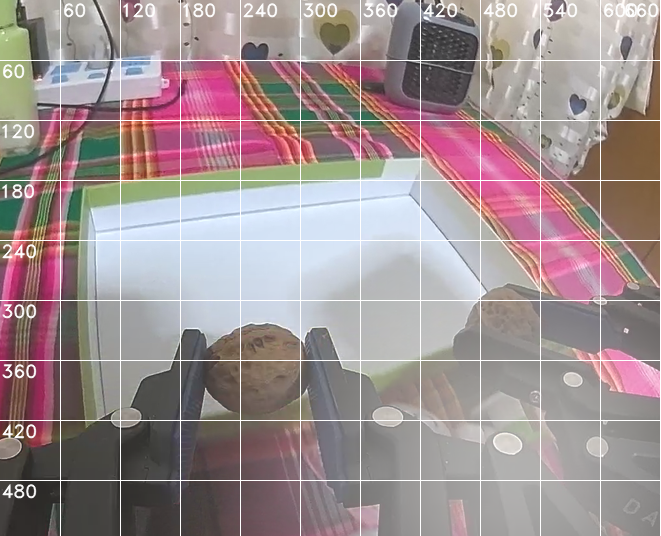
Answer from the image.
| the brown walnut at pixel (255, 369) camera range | 10.3 cm. |
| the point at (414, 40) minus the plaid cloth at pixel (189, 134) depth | 8.4 cm. |
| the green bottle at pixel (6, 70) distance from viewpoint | 20.2 cm. |
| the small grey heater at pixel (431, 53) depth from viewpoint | 41.4 cm. |
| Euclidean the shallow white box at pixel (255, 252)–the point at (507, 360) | 15.9 cm. |
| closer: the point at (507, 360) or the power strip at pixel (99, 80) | The point at (507, 360). |
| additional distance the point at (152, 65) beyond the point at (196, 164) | 7.3 cm. |
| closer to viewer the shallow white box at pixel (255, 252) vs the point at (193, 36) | The shallow white box at pixel (255, 252). |
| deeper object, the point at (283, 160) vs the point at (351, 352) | The point at (283, 160). |
